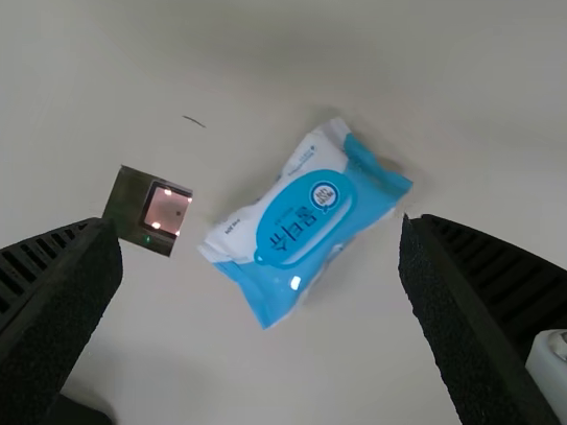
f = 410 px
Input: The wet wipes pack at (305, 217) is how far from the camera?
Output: 11.0in.
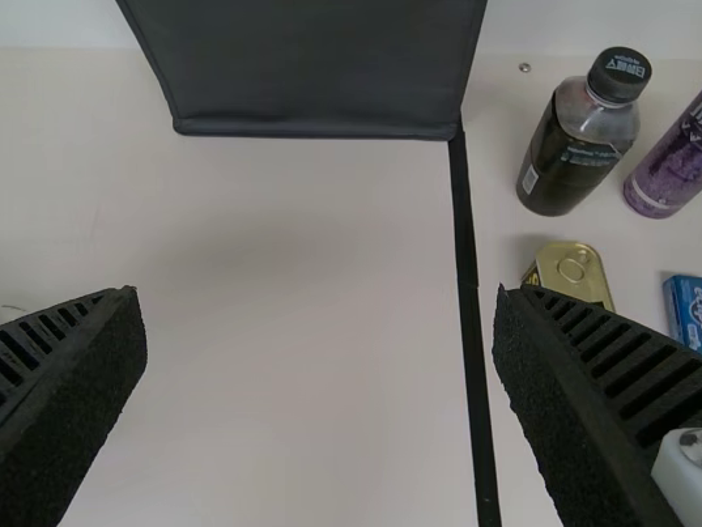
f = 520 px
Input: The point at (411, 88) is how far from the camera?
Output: 19.0in.
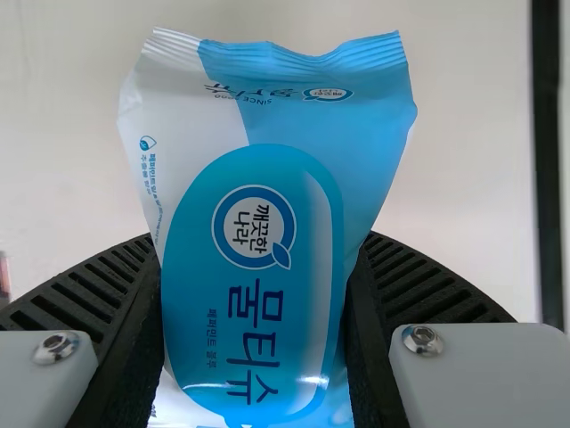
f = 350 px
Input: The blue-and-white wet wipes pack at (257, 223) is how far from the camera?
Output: 3.3in.
